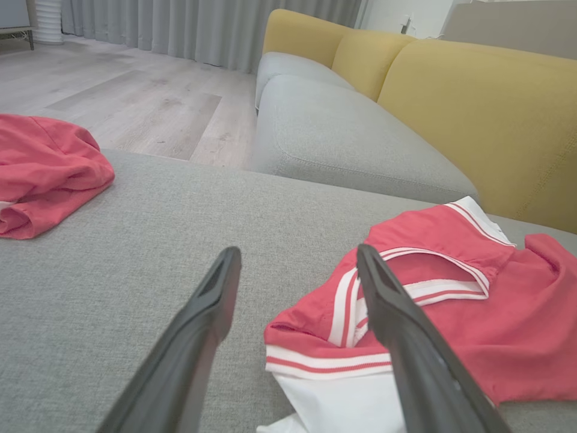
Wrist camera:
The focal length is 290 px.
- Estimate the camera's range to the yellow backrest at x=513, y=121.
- From the lens, the yellow backrest at x=513, y=121 is about 729 mm away.
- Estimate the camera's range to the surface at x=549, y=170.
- From the lens, the surface at x=549, y=170 is about 636 mm away.
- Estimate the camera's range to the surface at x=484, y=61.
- From the lens, the surface at x=484, y=61 is about 892 mm away.
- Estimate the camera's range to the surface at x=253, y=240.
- From the lens, the surface at x=253, y=240 is about 283 mm away.
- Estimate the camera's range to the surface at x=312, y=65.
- From the lens, the surface at x=312, y=65 is about 2194 mm away.
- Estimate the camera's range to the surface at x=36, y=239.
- From the lens, the surface at x=36, y=239 is about 236 mm away.
